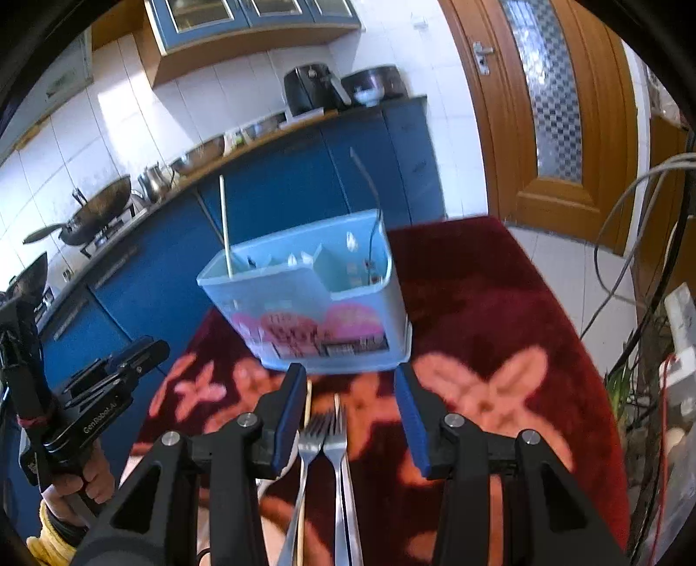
**Which is closest to the camera between the surface at (432,89) and the surface at (422,293)?**
The surface at (422,293) is closer to the camera.

**Which is closest to the camera between the surface at (195,184) and the surface at (495,274)?**
The surface at (495,274) is closer to the camera.

**Which is closest to the camera between the surface at (247,103) and the surface at (424,132)?**
The surface at (247,103) is closer to the camera.

**Between the surface at (349,253) and the surface at (247,103), how far is it?**
Around 128.9 cm, point to point.

**Taking depth into account, what's the distance between the surface at (422,293) and the surface at (432,89)?**
Close to 138.0 cm.

